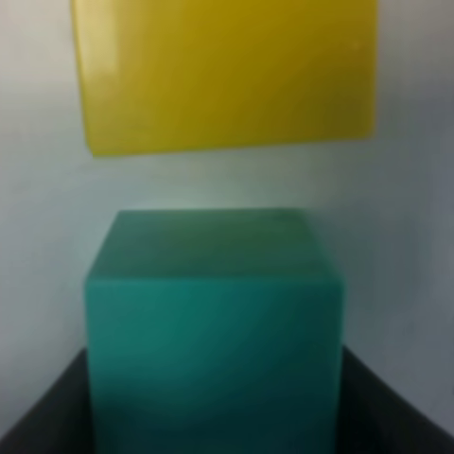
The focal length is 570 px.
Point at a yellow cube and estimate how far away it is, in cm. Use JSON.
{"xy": [226, 76], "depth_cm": 11.2}
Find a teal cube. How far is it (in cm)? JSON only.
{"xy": [212, 322], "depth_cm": 9.6}
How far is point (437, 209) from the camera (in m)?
0.127
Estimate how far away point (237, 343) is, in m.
0.097
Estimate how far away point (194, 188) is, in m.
0.123
